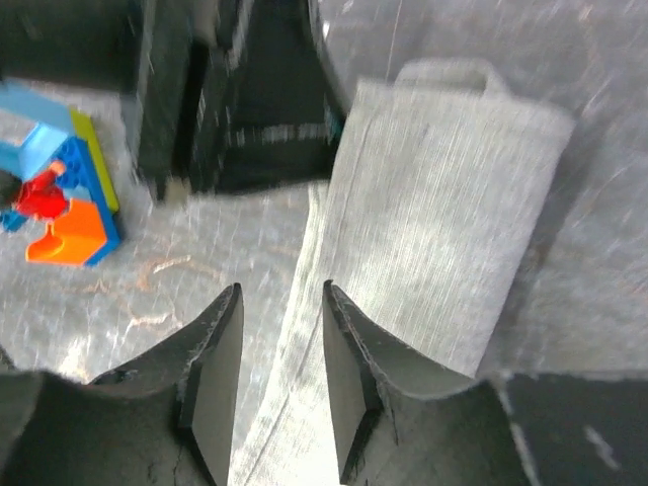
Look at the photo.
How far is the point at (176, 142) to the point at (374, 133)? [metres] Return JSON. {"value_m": 0.081}
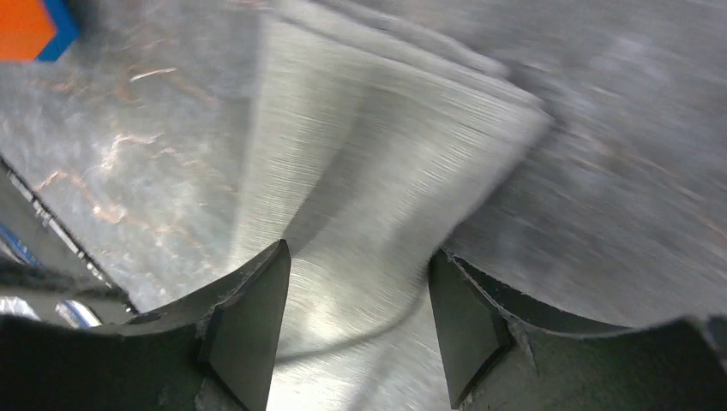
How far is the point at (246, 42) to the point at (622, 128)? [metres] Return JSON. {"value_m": 0.149}
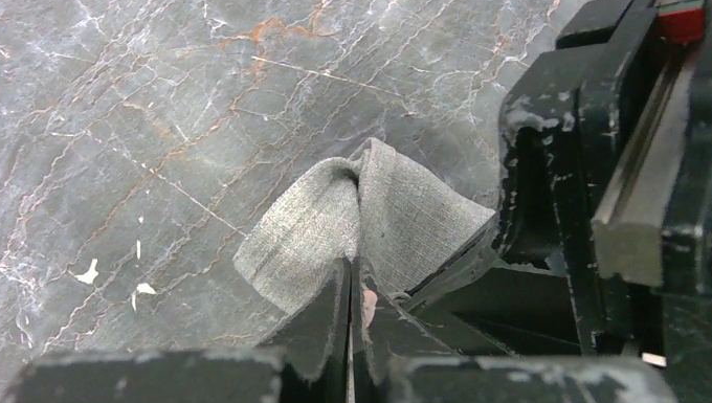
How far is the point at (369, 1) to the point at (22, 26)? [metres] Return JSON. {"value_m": 0.165}
